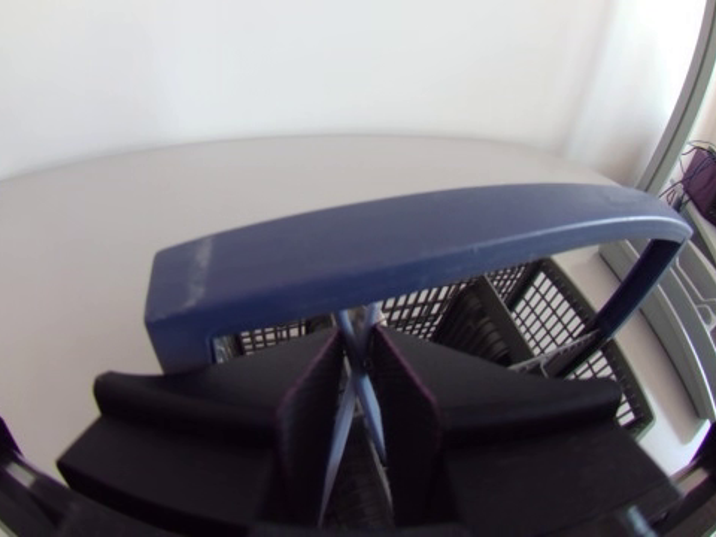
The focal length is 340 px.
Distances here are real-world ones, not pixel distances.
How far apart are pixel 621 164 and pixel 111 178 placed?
1435 mm

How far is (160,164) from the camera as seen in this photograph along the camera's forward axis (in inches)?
17.07

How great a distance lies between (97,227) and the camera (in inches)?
12.86

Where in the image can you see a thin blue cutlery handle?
[355, 391]

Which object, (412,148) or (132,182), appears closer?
(132,182)

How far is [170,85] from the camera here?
41.2 centimetres

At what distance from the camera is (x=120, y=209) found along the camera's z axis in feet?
1.160

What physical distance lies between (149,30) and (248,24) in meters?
0.155

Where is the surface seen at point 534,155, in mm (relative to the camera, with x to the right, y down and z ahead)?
(403, -249, 663)

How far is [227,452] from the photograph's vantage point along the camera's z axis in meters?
0.039

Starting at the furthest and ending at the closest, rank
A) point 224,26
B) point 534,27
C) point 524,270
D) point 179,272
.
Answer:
point 534,27 → point 224,26 → point 524,270 → point 179,272

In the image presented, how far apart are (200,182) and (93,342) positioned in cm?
26.1

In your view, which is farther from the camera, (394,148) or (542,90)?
(542,90)

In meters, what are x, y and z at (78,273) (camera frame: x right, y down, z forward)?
(-0.303, 0.013, 0.275)

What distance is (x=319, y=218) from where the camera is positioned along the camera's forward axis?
0.056 metres

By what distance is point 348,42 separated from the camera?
0.452 meters

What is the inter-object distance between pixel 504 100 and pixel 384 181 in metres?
0.390

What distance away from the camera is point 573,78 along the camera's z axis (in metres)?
0.599

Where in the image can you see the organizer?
(701, 322)
